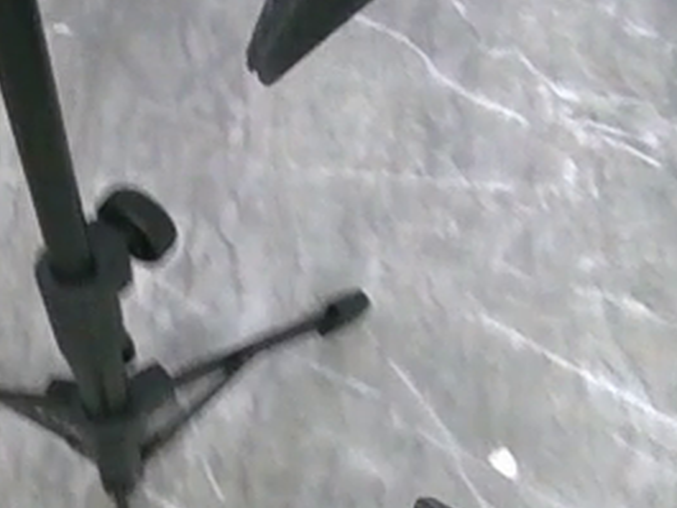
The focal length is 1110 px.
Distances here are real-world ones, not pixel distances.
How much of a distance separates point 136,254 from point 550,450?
0.204m

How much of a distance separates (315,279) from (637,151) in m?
0.143

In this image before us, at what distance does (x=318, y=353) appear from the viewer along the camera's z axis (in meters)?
0.423

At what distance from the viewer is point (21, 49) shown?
18.6cm

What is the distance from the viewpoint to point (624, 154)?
48.2 cm

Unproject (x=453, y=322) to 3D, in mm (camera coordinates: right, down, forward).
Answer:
(41, 27, 436)

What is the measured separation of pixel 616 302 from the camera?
447mm

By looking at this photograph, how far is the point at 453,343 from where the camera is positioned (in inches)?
17.00

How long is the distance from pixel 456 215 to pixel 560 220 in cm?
4.0

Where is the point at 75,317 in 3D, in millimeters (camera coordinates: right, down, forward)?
(-64, 15, 262)

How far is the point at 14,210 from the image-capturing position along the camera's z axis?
17.38 inches

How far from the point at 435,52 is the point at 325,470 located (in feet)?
0.643

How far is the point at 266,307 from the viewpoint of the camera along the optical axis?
1.414ft

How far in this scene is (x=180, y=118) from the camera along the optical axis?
47.1cm

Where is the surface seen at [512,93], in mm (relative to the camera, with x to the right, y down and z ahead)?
(69, -65, 493)

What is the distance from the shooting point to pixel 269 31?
0.224m

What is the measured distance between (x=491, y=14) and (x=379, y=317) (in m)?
0.157
